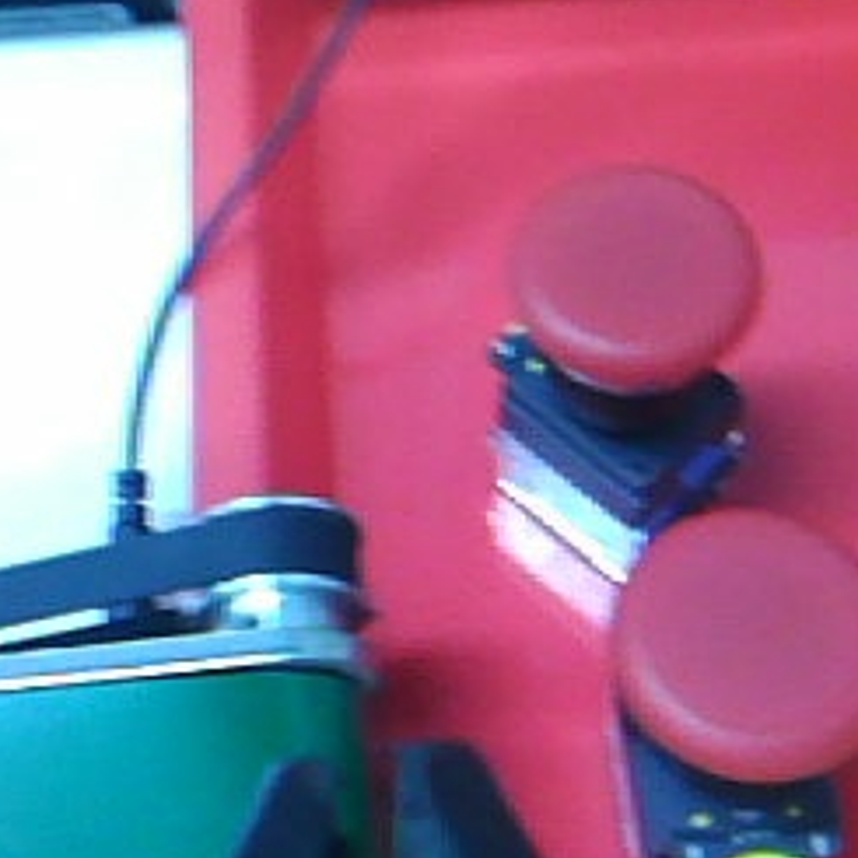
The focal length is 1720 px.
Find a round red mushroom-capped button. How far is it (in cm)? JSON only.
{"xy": [751, 639], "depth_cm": 22.8}
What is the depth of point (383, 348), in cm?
34.5
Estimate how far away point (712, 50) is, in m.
0.38
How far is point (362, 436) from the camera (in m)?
0.33
